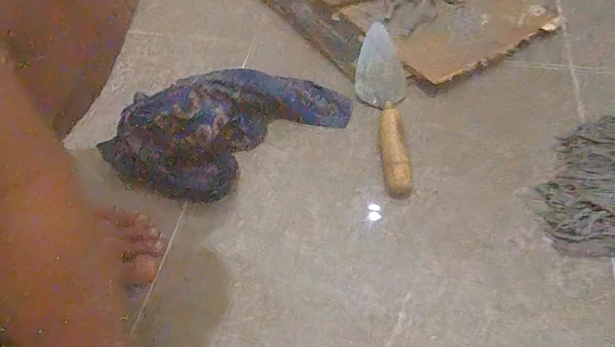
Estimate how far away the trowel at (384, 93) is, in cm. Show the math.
Edges: (378, 21), (391, 196)
Actual size ≈ 24.9 cm
Size in the image = sqrt((391 - 378)^2 + (196 - 21)^2) = 175 px
Focal length ≈ 420 px
Depth = focal length * actual size / size in the image = 420 * 24.9 / 175 = 59.8 cm
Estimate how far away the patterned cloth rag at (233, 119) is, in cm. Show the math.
Edges: (96, 146), (351, 103)
Actual size ≈ 34.0 cm
Size in the image = sqrt((351 - 96)^2 + (146 - 103)^2) = 259 px
Depth = focal length * actual size / size in the image = 420 * 34.0 / 259 = 55.1 cm
